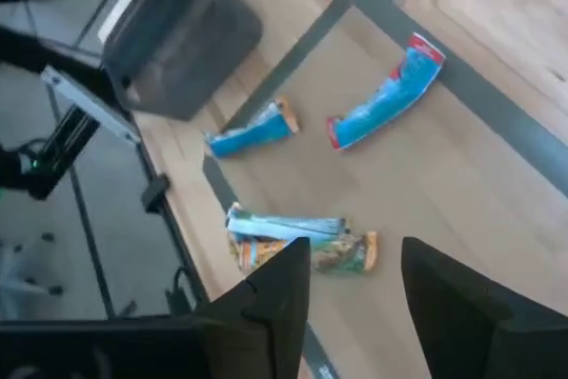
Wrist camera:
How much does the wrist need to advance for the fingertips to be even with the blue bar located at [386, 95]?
0.226 metres
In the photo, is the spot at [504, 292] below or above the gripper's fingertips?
below
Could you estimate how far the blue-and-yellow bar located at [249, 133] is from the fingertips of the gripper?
0.303 metres
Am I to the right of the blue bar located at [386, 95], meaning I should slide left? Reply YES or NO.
NO
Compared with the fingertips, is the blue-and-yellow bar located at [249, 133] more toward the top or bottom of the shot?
top
